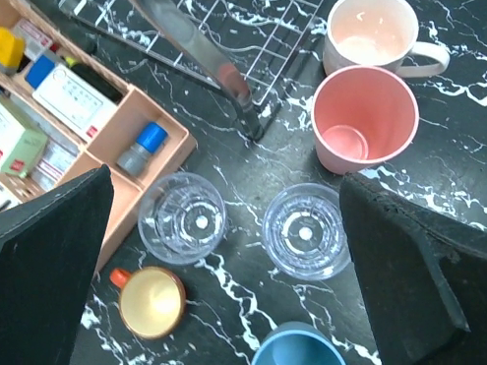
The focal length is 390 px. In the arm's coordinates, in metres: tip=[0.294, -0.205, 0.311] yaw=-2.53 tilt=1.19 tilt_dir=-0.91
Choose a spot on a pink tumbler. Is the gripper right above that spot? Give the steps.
Pink tumbler: pixel (365, 113)
Going straight down, the gripper lands at: (258, 231)
Error right in the image: about 0.115 m
Error up in the image: about 0.115 m
Image right, in the arm's axes = (cos(yaw), sin(yaw)) = (cos(-2.53), sin(-2.53)) = (-0.819, -0.574)
Image up, in the arm's axes = (-sin(yaw), cos(yaw)) = (0.574, -0.819)
Move = error right * image right + error up * image up = 0.115 * (-0.819, -0.574) + 0.115 * (0.574, -0.819) = (-0.028, -0.160) m
Target = tip + move = (0.294, -0.205) + (-0.028, -0.160) = (0.266, -0.365) m
Length of the move = sqrt((-0.028)^2 + (-0.160)^2) = 0.162 m
Lined up (within 0.02 m)? 0.162 >= 0.02, so no
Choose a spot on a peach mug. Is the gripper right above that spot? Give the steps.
Peach mug: pixel (371, 23)
Going straight down, the gripper lands at: (258, 231)
Error right in the image: about 0.131 m
Error up in the image: about 0.220 m
Image right, in the arm's axes = (cos(yaw), sin(yaw)) = (cos(-2.53), sin(-2.53)) = (-0.819, -0.574)
Image up, in the arm's axes = (-sin(yaw), cos(yaw)) = (0.574, -0.819)
Move = error right * image right + error up * image up = 0.131 * (-0.819, -0.574) + 0.220 * (0.574, -0.819) = (0.019, -0.255) m
Target = tip + move = (0.294, -0.205) + (0.019, -0.255) = (0.313, -0.460) m
Length of the move = sqrt(0.019^2 + (-0.255)^2) = 0.256 m
Lined up (within 0.02 m)? 0.256 >= 0.02, so no
